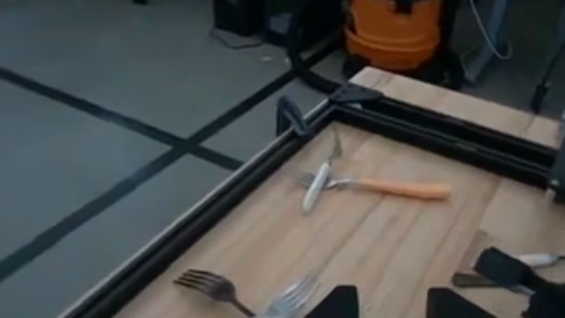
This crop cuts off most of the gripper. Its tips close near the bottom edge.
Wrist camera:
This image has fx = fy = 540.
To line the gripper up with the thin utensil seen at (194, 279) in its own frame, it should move 0.161 m to the left and 0.169 m down.
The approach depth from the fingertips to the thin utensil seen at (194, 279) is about 0.366 m.
